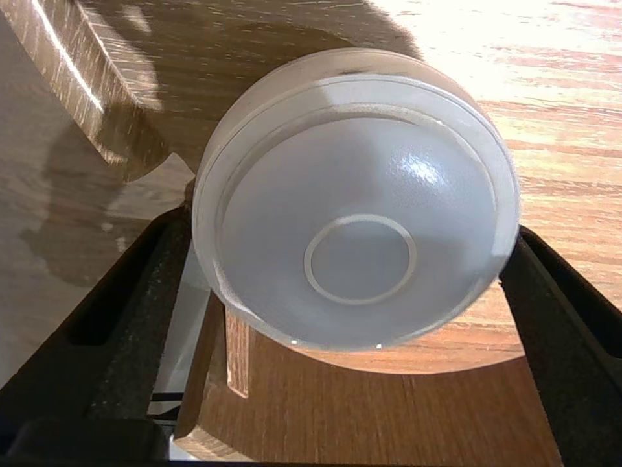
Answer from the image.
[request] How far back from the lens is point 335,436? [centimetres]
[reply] 31.0 cm.
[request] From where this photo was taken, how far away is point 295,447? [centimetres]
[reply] 28.6 cm.
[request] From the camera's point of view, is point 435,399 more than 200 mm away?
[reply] Yes.
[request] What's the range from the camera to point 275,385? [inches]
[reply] 12.3 in.
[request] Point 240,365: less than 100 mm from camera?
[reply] No.
